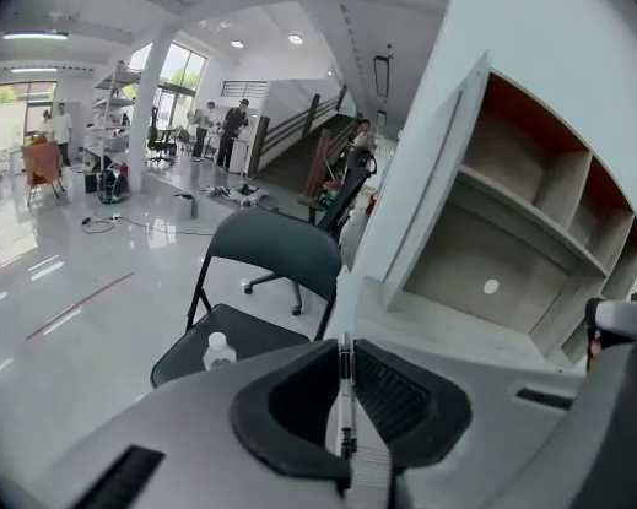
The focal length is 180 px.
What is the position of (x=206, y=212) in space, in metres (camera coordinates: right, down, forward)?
(-1.293, -0.472, 1.991)

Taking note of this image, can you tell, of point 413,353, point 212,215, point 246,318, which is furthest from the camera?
point 212,215

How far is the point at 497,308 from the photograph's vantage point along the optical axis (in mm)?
412

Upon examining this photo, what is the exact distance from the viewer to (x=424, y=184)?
1.148 ft

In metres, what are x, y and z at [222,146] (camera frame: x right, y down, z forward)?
(-2.073, -2.246, 3.441)

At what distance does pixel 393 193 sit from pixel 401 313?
297 millimetres

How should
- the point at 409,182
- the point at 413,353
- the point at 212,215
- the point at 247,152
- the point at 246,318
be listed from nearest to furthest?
the point at 413,353
the point at 409,182
the point at 246,318
the point at 212,215
the point at 247,152

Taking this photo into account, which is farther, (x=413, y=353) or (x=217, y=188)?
(x=217, y=188)

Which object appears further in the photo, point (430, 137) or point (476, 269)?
point (476, 269)

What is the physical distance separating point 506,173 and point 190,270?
6.199ft

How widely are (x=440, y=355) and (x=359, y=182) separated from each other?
95.4 centimetres

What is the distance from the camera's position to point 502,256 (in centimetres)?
36.2

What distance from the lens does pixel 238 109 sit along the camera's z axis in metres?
3.059

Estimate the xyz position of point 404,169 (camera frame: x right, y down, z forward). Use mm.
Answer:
(200, -205, 387)

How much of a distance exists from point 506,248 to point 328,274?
0.516 meters

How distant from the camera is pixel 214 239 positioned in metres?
0.569

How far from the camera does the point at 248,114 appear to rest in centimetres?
311.9

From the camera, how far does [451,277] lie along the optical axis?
0.438m

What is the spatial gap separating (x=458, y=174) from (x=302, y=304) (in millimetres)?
1246

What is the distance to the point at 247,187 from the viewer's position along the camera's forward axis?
7.763 feet

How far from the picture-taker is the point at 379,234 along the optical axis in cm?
47.0

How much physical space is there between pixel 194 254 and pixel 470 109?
195.5cm
